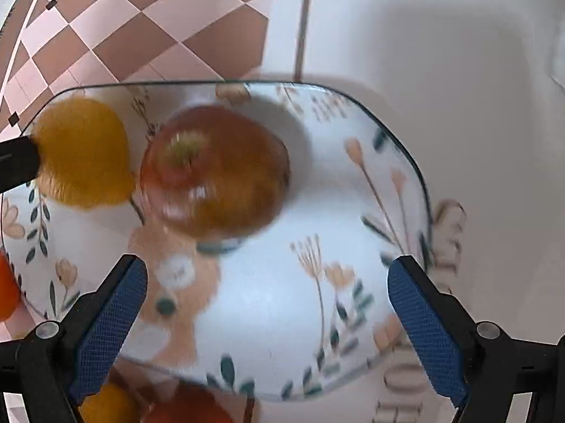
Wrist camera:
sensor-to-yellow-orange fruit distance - 5.7 in.
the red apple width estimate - 2.4 in.
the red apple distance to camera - 5.0 in.
